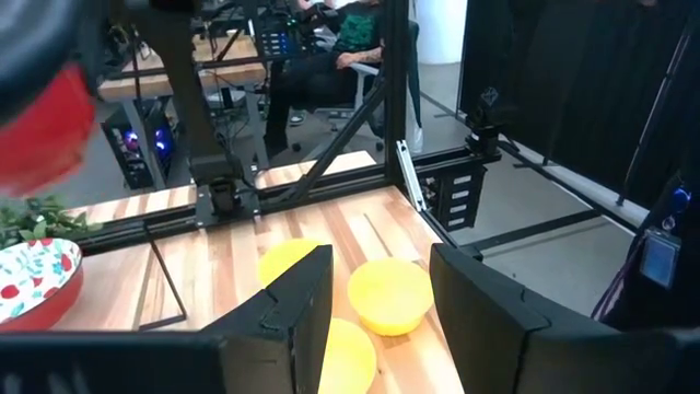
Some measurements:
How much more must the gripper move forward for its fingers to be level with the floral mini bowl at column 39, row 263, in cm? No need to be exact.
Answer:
Around 22 centimeters
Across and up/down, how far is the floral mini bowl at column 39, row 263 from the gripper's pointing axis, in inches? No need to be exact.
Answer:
Left: 13 inches; down: 5 inches
